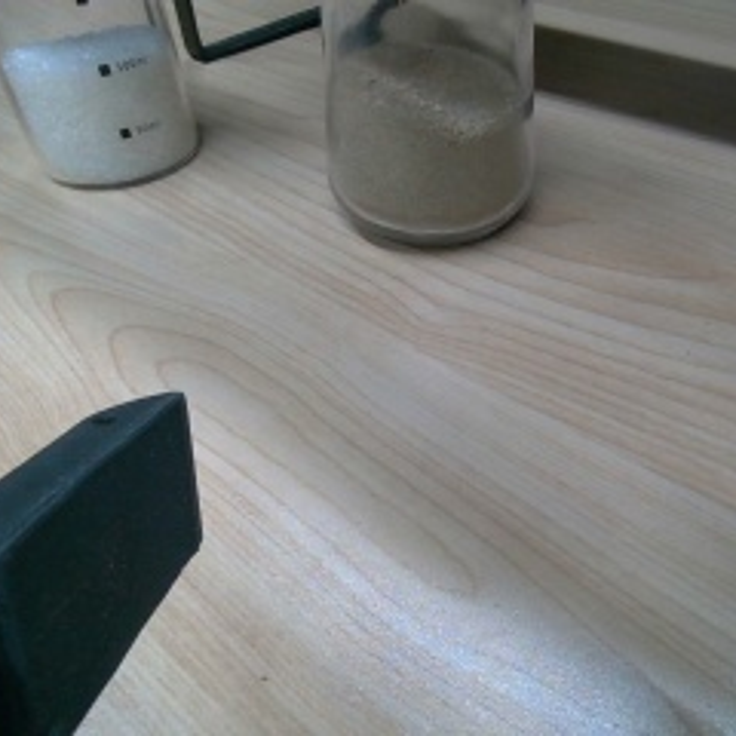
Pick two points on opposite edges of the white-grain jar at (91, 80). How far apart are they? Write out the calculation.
Physical size ≈ 4.7 cm
Edges: (13, 103), (172, 57)
Size in pixels = √((172 − 13)² + (103 − 57)²) = 166 px
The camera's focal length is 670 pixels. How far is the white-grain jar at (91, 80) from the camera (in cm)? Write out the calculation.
Distance from the camera = focal length × physical size / size in pixels = 670 × 4.7 / 166 = 19.0 cm
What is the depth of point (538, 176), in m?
0.213
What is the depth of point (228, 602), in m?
0.113
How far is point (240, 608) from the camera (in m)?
0.112
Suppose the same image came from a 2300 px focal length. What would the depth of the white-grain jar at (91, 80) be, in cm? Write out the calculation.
Distance from the camera = focal length × physical size / size in pixels = 2300 × 4.7 / 166 = 65.1 cm
